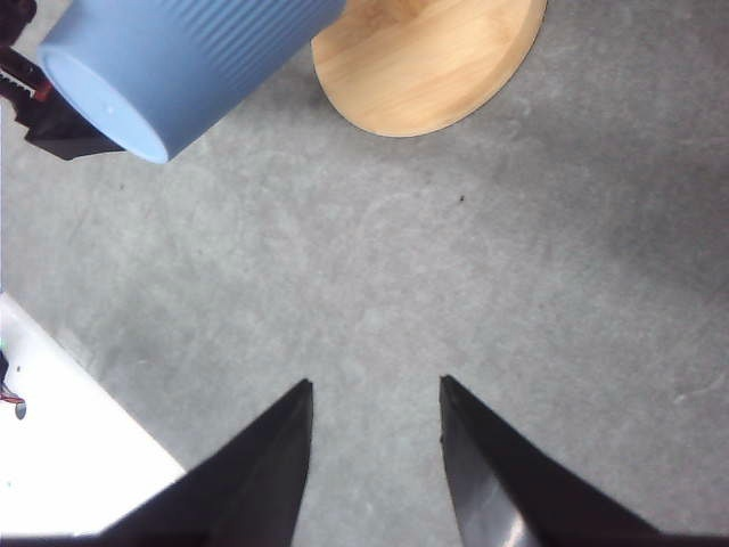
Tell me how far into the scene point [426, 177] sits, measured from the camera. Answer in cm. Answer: Roughly 30 cm.
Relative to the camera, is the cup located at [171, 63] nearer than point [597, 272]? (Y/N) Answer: Y.
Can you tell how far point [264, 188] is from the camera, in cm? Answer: It's about 36 cm away.
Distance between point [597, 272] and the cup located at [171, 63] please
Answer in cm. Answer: Around 21 cm.
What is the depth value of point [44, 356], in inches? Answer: The depth is 18 in.
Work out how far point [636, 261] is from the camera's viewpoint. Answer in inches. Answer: Close to 10 in.
